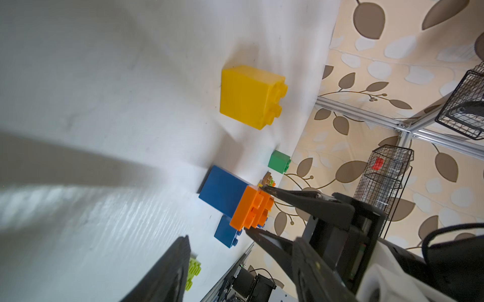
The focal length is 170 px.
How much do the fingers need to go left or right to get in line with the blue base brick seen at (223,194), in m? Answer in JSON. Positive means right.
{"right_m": -0.017}
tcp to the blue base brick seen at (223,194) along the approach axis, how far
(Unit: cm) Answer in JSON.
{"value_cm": 5.8}
